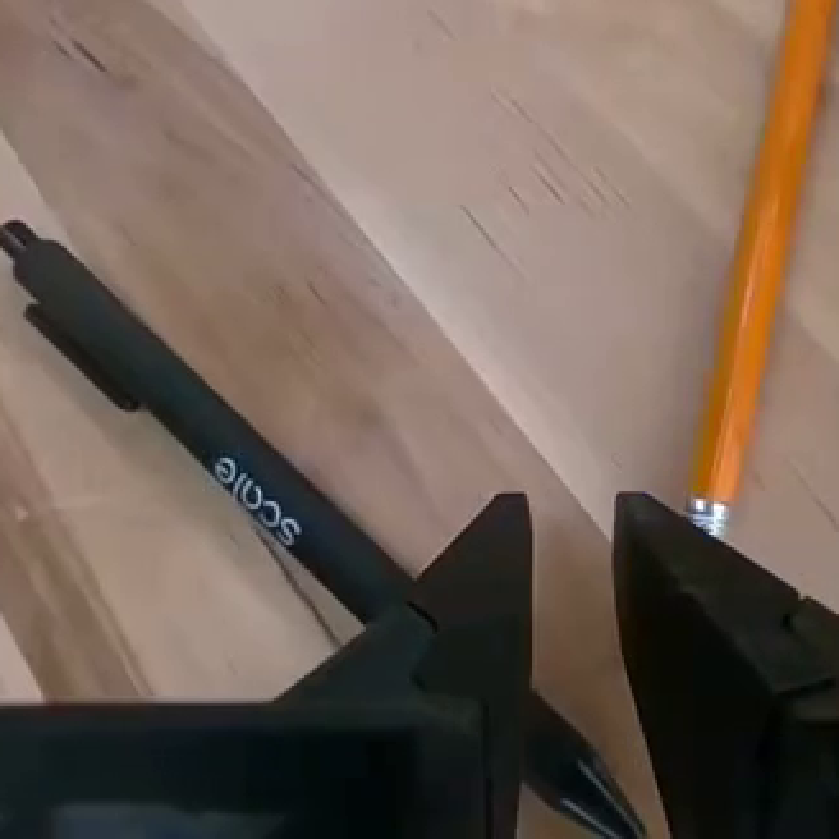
In the image, should the orange pencil at pixel (771, 203) move up or down to reach the black pen at pixel (239, 464)? down
The black pen at pixel (239, 464) left of the hand? Answer yes or no. yes
Must the orange pencil at pixel (771, 203) go left or right to be in the horizontal centre of the picture? left
Along the gripper's pointing axis, does a displacement of 1 cm leave the fingertips short of the plane level with the black pen at pixel (239, 464)? Answer yes or no. yes
